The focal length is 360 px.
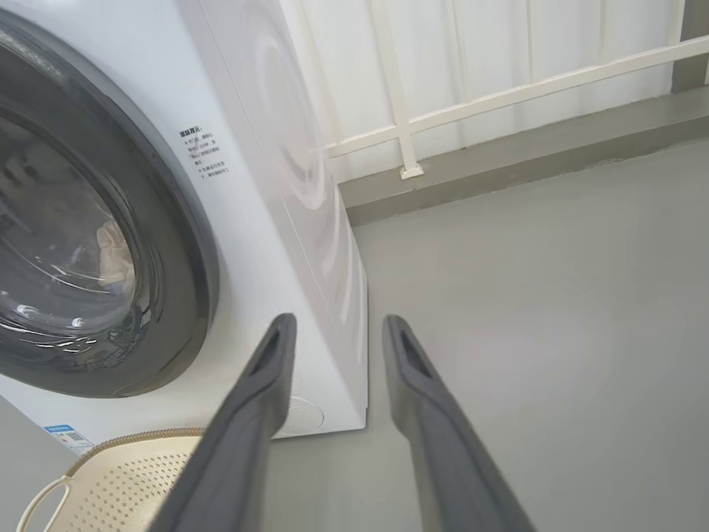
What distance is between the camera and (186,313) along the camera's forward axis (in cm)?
36.8

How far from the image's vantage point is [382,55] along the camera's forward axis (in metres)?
0.948

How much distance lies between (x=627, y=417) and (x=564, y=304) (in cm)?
22.1

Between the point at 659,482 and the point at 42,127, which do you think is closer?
the point at 42,127

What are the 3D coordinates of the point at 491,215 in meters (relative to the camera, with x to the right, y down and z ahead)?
(0.350, -0.131, 0.951)

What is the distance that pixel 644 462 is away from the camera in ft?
1.394

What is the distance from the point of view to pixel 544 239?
32.06 inches

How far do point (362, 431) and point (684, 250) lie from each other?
0.655 meters

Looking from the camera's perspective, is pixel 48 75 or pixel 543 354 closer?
pixel 48 75

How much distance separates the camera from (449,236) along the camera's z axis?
3.047 ft

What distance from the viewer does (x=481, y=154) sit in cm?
112.5

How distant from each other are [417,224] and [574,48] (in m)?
0.626

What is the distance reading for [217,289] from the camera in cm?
37.0

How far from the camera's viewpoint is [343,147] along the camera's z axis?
3.441ft

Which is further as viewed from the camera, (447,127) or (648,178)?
(447,127)

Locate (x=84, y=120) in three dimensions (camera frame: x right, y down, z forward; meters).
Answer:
(-0.216, -0.117, 0.266)

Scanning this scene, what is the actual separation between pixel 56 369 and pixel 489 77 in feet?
3.847
